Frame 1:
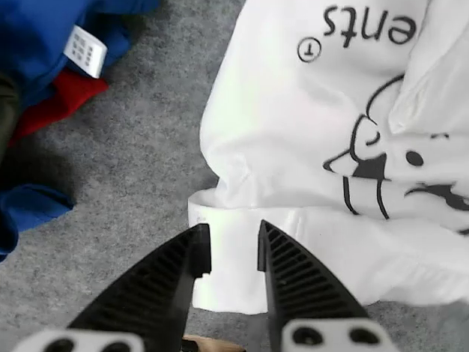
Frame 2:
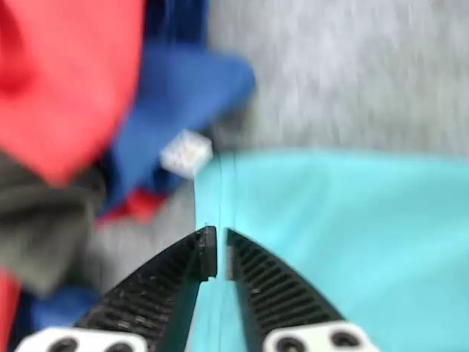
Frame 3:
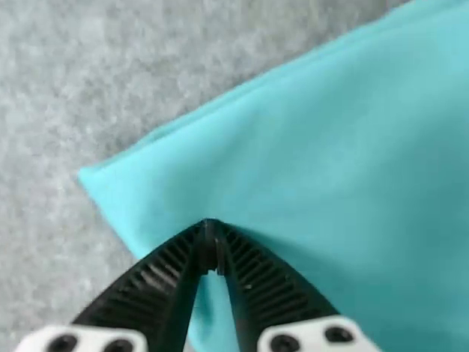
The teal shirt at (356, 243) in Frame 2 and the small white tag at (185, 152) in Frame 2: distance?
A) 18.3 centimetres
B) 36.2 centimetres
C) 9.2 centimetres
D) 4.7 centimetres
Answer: C
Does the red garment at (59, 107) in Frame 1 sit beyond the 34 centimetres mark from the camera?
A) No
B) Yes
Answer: A
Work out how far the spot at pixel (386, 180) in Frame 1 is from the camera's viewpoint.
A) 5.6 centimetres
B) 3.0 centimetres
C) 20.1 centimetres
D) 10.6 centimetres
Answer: C
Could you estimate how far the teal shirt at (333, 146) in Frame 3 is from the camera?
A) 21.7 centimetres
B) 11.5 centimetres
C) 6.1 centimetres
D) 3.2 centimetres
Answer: B
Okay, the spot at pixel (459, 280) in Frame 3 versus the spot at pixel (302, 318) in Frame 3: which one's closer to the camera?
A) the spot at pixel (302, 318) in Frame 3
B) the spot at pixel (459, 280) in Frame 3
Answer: A
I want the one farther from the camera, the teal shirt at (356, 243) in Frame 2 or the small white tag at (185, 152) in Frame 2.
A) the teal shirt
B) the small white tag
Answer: A
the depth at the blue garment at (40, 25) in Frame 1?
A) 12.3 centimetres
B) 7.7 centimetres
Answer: A
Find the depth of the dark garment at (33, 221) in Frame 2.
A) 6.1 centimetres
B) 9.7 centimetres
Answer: B
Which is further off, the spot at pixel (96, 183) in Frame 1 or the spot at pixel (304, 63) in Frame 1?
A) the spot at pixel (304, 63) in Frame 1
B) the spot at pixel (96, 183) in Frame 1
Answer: B
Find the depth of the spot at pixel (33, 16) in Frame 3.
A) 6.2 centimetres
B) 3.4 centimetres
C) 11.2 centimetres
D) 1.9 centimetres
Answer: C
